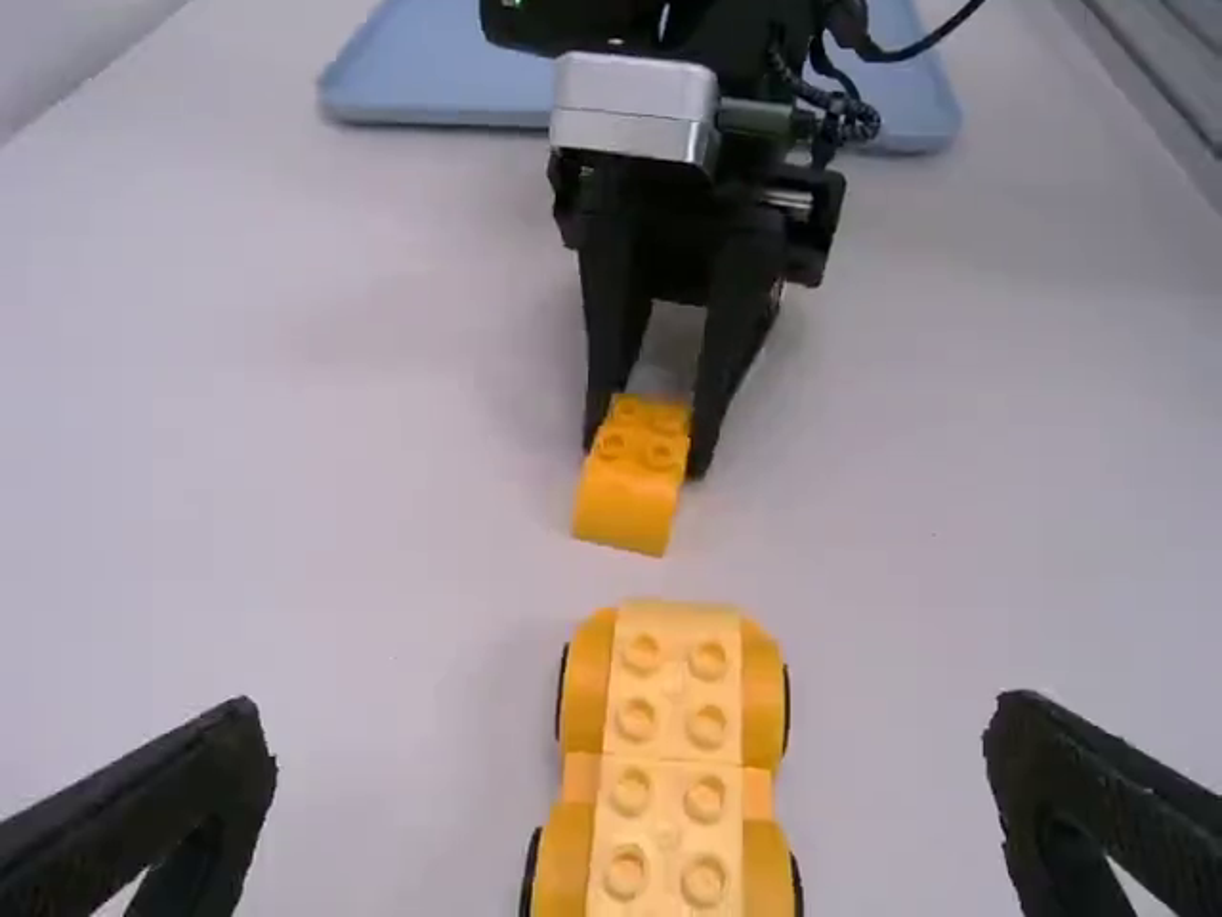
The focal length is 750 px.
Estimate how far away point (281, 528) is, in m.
0.251
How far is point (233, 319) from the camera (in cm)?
32.0
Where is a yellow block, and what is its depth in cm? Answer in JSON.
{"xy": [634, 472], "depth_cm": 24.1}
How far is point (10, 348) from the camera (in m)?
0.308
